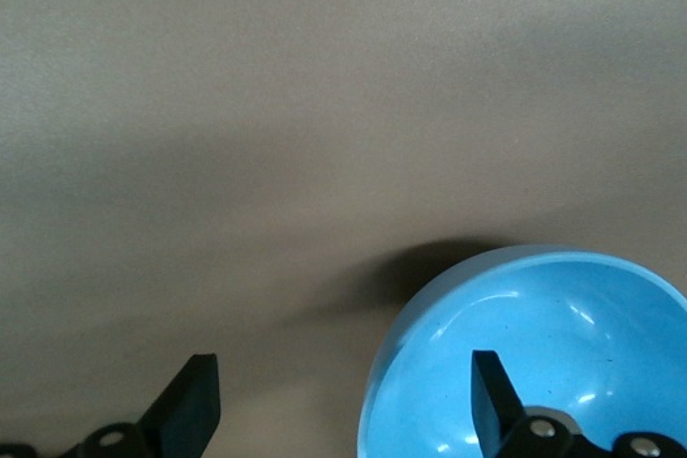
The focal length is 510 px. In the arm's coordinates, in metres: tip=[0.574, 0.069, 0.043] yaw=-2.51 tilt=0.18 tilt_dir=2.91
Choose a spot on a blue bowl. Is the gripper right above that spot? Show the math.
Blue bowl: at (599, 342)
Where the gripper would land: (339, 298)
Gap right in the picture ≈ 0.109 m
Gap up in the picture ≈ -0.022 m
Picture right, in the arm's axes = (cos(yaw), sin(yaw)) = (cos(-2.51), sin(-2.51)) = (-0.807, -0.590)
Picture up, in the arm's axes = (-sin(yaw), cos(yaw)) = (0.590, -0.807)
Move = gap right × picture right + gap up × picture up = 0.109 × (-0.807, -0.590) + (-0.022) × (0.590, -0.807) = (-0.101, -0.047) m
New position = tip + move = (0.574, 0.069) + (-0.101, -0.047) = (0.473, 0.022) m
Distance to move = √((-0.101)² + (-0.047)²) = 0.111 m
Lined up (within 0.02 m)? 0.111 ≥ 0.02, so no
